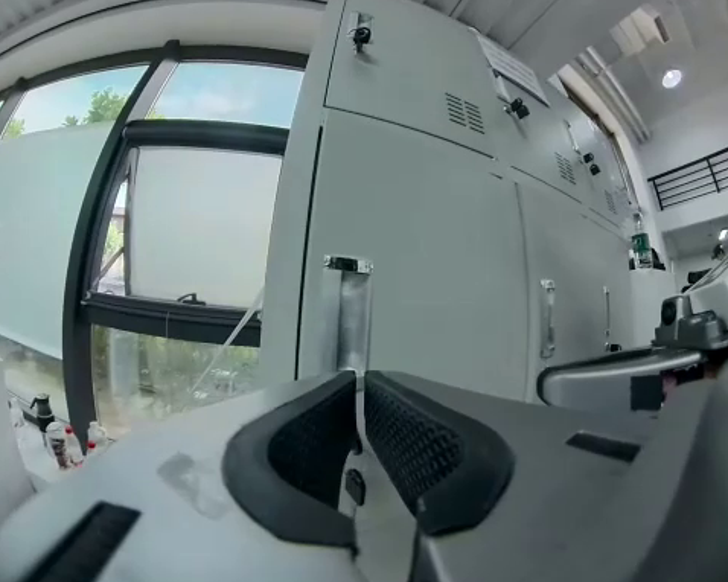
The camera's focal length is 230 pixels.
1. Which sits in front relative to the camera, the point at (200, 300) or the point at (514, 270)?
the point at (514, 270)
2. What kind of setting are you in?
You are indoors in a bright room with white walls and a high ceiling.
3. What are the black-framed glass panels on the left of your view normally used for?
Letting in daylight and air
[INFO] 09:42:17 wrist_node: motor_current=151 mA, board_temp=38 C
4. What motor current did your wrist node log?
151 mA
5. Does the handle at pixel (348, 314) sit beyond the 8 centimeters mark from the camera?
yes
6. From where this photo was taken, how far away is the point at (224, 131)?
76.2 centimeters
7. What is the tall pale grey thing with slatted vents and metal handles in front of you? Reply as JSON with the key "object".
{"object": "metal cabinet"}
